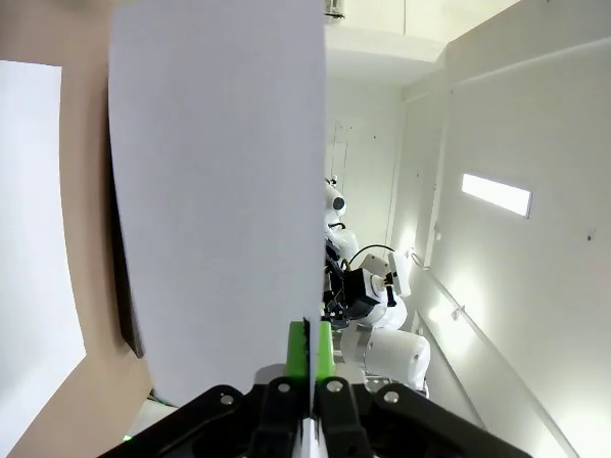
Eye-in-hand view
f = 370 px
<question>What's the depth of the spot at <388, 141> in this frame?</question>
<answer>5.10 meters.</answer>
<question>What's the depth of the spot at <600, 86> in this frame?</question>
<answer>1.47 meters.</answer>
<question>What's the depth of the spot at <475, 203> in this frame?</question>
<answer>3.03 meters.</answer>
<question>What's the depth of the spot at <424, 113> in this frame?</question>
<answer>4.23 meters.</answer>
